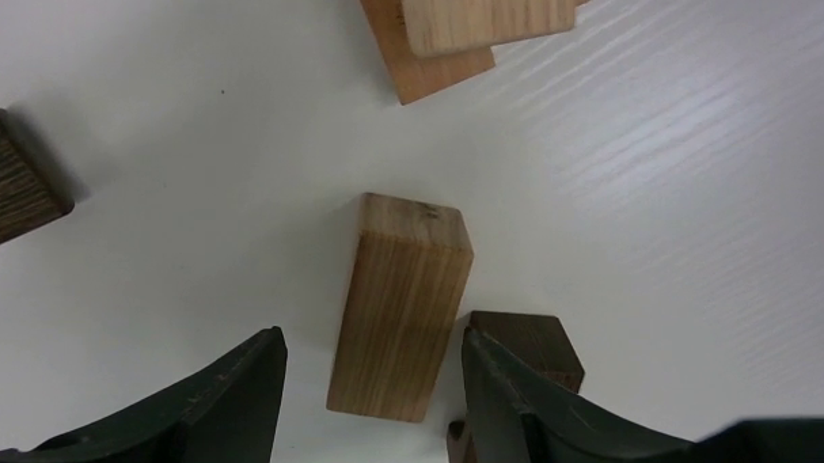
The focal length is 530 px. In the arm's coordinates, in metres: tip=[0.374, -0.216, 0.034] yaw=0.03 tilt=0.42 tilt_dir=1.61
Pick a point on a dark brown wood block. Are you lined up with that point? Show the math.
Dark brown wood block: pixel (7, 198)
Going straight down, the gripper lands at: (370, 341)
Error right in the picture: about -0.094 m
Error up in the picture: about 0.041 m
Picture right, in the arm's axes = (cos(yaw), sin(yaw)) = (cos(0.03), sin(0.03)) = (1.000, 0.030)
Picture up, in the arm's axes = (-sin(yaw), cos(yaw)) = (-0.030, 1.000)
Move = error right * picture right + error up * picture up = -0.094 * (1.000, 0.030) + 0.041 * (-0.030, 1.000) = (-0.095, 0.038) m
Goal = tip + move = (0.374, -0.216) + (-0.095, 0.038) = (0.279, -0.178) m
Distance to move = sqrt((-0.095)^2 + 0.038^2) = 0.102 m
Lined up (within 0.02 m)? 0.102 >= 0.02, so no
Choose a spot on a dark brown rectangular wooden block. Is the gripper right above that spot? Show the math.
Dark brown rectangular wooden block: pixel (414, 254)
Going straight down, the gripper lands at: (370, 341)
Error right in the picture: about 0.012 m
Error up in the picture: about 0.029 m
Picture right, in the arm's axes = (cos(yaw), sin(yaw)) = (cos(0.03), sin(0.03)) = (1.000, 0.030)
Picture up, in the arm's axes = (-sin(yaw), cos(yaw)) = (-0.030, 1.000)
Move = error right * picture right + error up * picture up = 0.012 * (1.000, 0.030) + 0.029 * (-0.030, 1.000) = (0.011, 0.029) m
Goal = tip + move = (0.374, -0.216) + (0.011, 0.029) = (0.385, -0.187) m
Distance to move = sqrt(0.011^2 + 0.029^2) = 0.031 m
Lined up (within 0.02 m)? 0.031 >= 0.02, so no
